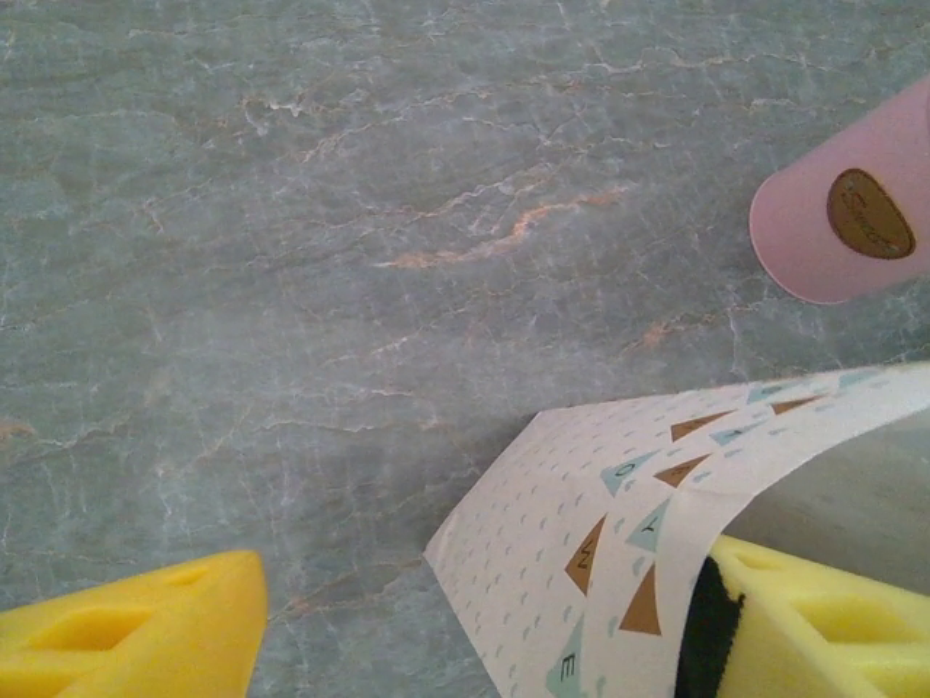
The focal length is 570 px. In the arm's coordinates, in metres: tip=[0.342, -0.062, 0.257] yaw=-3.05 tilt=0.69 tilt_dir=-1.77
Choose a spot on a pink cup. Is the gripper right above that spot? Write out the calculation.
Pink cup: pixel (840, 218)
Going straight down, the gripper lands at: (375, 498)
Offset right in the image ≈ 0.264 m
Offset up in the image ≈ 0.156 m
Image right, in the arm's axes = (cos(yaw), sin(yaw)) = (cos(-3.05), sin(-3.05)) = (-0.996, -0.091)
Image up, in the arm's axes = (-sin(yaw), cos(yaw)) = (0.091, -0.996)
Move = offset right × image right + offset up × image up = 0.264 × (-0.996, -0.091) + 0.156 × (0.091, -0.996) = (-0.249, -0.179) m
New position = tip + move = (0.342, -0.062) + (-0.249, -0.179) = (0.093, -0.241) m
Distance to move = √((-0.249)² + (-0.179)²) = 0.307 m
Lined up (within 0.02 m)? 0.307 ≥ 0.02, so no
